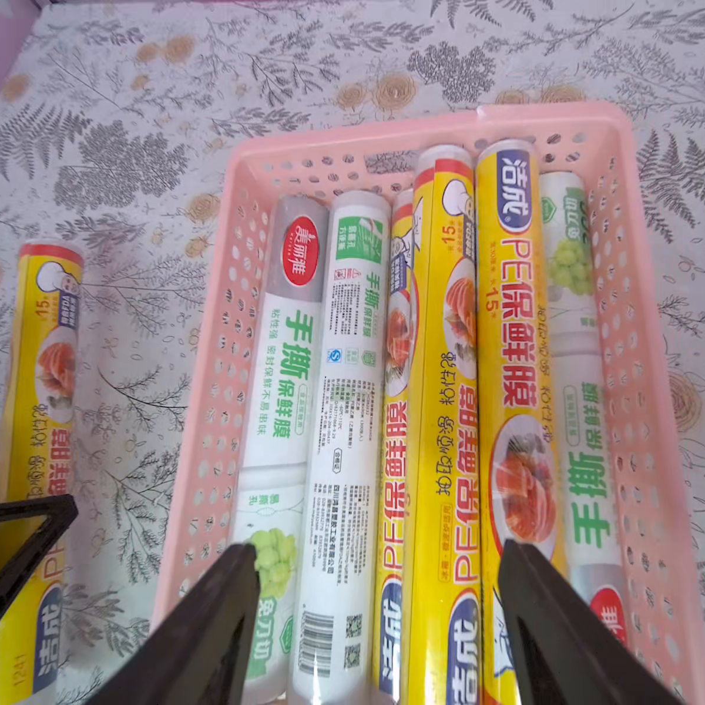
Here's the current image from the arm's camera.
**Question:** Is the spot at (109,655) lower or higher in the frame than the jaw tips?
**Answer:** Lower

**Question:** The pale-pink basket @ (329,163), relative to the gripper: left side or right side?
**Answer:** Left

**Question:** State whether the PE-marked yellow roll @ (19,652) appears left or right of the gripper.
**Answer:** Left

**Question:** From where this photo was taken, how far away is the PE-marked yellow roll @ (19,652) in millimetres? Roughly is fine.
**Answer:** 248 mm

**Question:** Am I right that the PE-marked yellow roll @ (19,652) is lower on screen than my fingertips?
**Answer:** Yes

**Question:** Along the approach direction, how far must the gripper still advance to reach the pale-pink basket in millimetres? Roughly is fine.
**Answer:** 245 mm

